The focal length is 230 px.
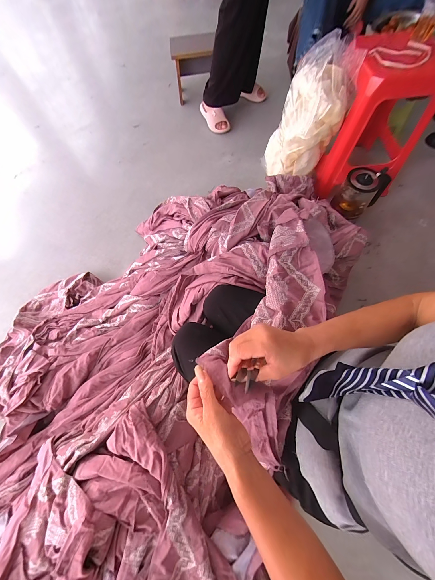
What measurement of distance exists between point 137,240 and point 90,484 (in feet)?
2.632

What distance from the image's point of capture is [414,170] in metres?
1.054

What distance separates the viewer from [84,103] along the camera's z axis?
1.337m

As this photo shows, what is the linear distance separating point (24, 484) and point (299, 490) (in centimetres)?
67.0

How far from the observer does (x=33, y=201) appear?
1108mm

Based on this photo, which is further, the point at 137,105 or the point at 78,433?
the point at 137,105

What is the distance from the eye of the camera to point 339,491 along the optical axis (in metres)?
0.316

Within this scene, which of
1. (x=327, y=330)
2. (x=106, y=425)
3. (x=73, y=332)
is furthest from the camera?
(x=73, y=332)

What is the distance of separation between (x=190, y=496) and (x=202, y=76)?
1.682m

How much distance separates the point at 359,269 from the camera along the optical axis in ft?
2.870

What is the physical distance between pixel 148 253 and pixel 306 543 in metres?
0.733

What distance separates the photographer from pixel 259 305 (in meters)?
0.503

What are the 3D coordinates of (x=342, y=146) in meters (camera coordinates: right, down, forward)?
(0.479, -0.551, 0.874)

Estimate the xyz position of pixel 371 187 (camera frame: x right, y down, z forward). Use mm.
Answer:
(543, -362, 807)

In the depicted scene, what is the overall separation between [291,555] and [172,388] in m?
0.385

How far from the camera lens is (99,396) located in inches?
23.96

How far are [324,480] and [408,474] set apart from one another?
0.188 meters

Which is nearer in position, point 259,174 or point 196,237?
point 196,237

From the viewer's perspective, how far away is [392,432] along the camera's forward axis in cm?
21.4

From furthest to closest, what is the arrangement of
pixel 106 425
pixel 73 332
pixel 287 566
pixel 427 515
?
pixel 73 332 → pixel 106 425 → pixel 287 566 → pixel 427 515

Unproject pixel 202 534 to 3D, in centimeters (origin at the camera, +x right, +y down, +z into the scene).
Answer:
(-3.0, 48.5, 45.3)

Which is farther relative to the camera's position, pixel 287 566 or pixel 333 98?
pixel 333 98

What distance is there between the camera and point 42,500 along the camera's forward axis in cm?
47.7
